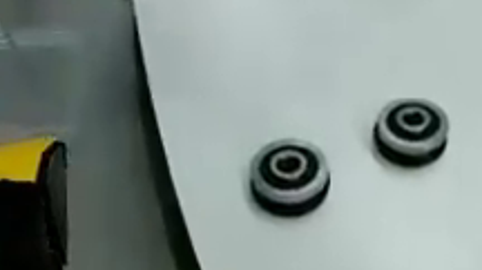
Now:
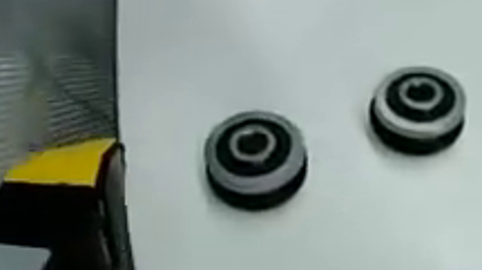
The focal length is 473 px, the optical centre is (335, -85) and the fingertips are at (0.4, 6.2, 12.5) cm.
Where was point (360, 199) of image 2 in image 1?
[371, 204]
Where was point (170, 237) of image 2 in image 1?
[225, 239]
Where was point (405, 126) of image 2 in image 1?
[402, 144]
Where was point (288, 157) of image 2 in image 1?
[317, 174]
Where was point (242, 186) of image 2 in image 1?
[281, 197]
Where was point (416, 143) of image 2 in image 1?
[411, 158]
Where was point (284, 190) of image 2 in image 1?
[314, 199]
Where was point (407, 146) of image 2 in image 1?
[404, 159]
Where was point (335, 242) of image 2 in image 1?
[355, 242]
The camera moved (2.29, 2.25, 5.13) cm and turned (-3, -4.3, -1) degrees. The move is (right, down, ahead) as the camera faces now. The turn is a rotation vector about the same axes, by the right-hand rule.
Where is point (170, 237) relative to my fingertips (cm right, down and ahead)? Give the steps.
Match in image 1: (225, 239)
Lens distortion: too large to triangulate
Estimated depth ≈ 14.9 cm
Right of the camera ≈ -6.6 cm
Down from the camera ≈ 12.9 cm
From the fingertips = (right, down, depth) - fingertips = (-6.6, 12.9, 14.9) - (0.4, 6.2, 12.5) = (-7.0, 6.7, 2.4) cm
Between the fingers? no
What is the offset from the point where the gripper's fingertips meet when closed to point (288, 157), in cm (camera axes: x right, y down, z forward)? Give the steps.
Match in image 1: (317, 174)
Lens distortion: large, but it has little effect on this depth
With the camera's turn undone = (317, 174) rotated by (3, 4.3, 1) degrees = (348, 143)
Parallax in x = 348 - 288 = 60 px
Pixels from centre = 348 - 335 = 13 px
Depth = (focal length × move right - pixels from centre × move ahead) / parallax = (473 × 2.29 - 13 × 5.13) / 60 = (1083.17 - 66.69) / 60 = 1016.48 / 60 = 16.9 cm
Right of the camera ≈ -1.8 cm
Down from the camera ≈ 9.6 cm
From the fingertips = (right, down, depth) - fingertips = (-1.8, 9.6, 16.9) - (0.4, 6.2, 12.5) = (-2.2, 3.4, 4.4) cm
Between the fingers? no
